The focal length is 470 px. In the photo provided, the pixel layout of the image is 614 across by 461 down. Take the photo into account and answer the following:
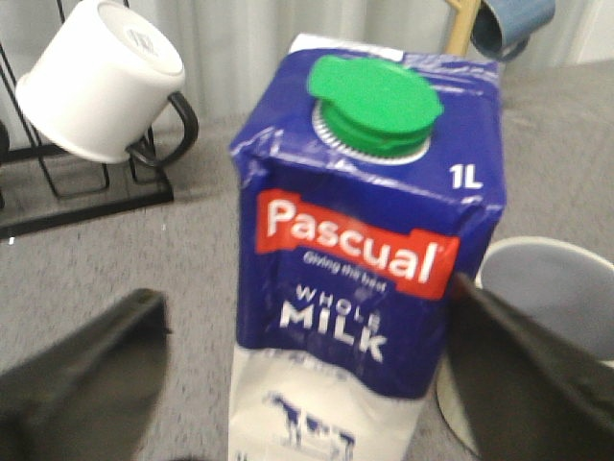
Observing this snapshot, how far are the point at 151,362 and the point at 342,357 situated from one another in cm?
6.9

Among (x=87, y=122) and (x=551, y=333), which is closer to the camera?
(x=551, y=333)

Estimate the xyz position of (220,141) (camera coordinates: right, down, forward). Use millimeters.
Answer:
(-98, -75, 523)

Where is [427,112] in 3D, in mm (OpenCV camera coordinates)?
(29, -23, 115)

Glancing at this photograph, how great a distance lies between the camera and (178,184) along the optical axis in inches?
17.69

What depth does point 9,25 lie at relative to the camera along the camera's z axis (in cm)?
40.0

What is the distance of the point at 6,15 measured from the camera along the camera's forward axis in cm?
39.5

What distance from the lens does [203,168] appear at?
0.476 metres

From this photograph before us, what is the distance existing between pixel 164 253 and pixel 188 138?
9.1 cm

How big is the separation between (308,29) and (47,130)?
14.16 inches

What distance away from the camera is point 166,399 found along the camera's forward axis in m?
0.270

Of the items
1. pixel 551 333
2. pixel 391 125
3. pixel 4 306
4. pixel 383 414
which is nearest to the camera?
pixel 551 333

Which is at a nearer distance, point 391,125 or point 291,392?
point 391,125

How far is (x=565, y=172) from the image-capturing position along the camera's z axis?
0.505 metres

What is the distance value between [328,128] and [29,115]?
288 millimetres

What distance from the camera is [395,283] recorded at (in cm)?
12.4

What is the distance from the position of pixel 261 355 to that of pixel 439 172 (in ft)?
0.293

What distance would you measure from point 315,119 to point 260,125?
0.014 meters

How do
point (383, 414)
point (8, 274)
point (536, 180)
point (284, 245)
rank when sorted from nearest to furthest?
point (284, 245) → point (383, 414) → point (8, 274) → point (536, 180)

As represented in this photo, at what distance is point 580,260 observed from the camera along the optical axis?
0.236m

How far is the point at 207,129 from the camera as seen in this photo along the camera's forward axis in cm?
54.8

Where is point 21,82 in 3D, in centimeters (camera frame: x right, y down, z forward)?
(-20.1, -8.9, 33.3)

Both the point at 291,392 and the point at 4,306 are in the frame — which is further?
the point at 4,306
